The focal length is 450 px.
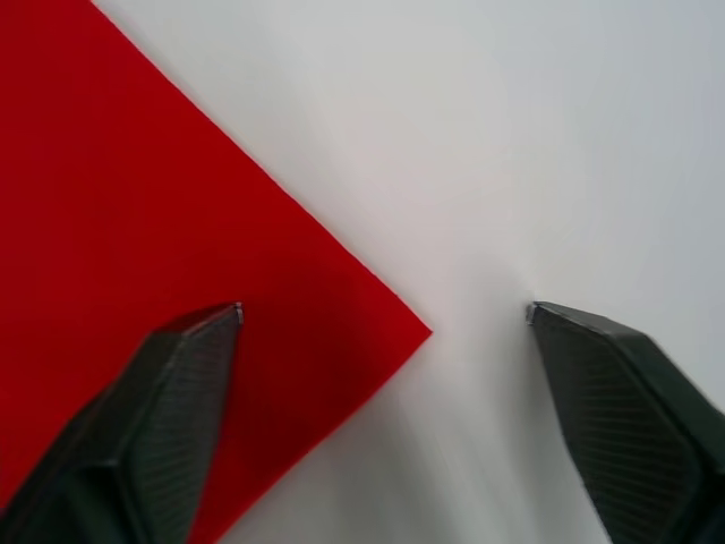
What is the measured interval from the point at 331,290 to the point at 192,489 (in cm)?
4.8

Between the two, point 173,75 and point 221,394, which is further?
point 173,75

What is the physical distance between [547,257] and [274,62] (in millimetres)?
83

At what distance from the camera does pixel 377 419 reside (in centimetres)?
9.8

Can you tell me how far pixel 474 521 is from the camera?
97 millimetres

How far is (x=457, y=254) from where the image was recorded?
0.345ft

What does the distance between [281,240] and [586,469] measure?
7.7 centimetres

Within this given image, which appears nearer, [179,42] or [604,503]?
[604,503]

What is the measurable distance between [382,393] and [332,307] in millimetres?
22

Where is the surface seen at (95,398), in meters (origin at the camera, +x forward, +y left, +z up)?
(0.061, 0.037, -0.018)

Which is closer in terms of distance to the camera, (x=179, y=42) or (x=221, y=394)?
(x=221, y=394)

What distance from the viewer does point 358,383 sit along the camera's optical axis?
0.10 m

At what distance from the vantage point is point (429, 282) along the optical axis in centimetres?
10.4

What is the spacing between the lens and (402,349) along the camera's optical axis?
0.10m

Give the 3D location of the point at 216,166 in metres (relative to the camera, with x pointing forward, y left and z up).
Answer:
(0.107, 0.035, 0.025)

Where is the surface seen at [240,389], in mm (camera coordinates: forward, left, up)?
(91, 25, -25)

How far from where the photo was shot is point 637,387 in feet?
0.21

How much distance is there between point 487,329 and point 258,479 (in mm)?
60

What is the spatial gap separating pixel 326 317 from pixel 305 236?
0.02 m

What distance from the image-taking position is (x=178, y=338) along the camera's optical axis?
0.07 metres

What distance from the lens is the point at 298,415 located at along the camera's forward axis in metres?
0.09
